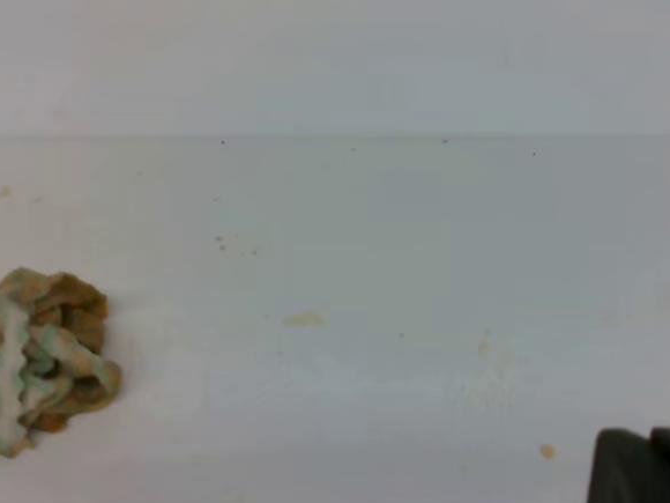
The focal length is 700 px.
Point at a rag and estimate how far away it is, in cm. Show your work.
Position in the image: (50, 360)
Opposite edges: (60, 273), (60, 430)
Size in pixels = 430 - 273 = 157 px
True size ≈ 7.9 cm
Depth = focal length · true size / size in pixels = 700 · 7.9 / 157 = 35.2 cm
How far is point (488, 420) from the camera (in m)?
0.356
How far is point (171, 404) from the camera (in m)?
0.354
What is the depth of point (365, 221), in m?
0.496
